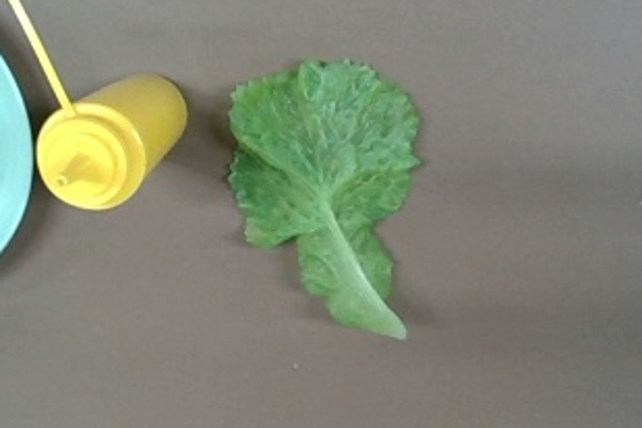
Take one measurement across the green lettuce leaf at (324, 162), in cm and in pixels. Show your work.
Real size ≈ 14.1 cm
Endpoints: (324, 63), (324, 298)
Apparent size = 298 − 63 = 235 px
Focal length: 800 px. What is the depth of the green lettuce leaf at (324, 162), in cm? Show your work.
Distance = focal length × real size / apparent size = 800 × 14.1 / 235 = 48.0 cm
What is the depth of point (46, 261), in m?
0.51
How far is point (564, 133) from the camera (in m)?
0.49
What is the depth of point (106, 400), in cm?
54.0
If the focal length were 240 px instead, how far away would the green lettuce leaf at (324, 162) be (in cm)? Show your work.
Distance = focal length × real size / apparent size = 240 × 14.1 / 235 = 14.4 cm
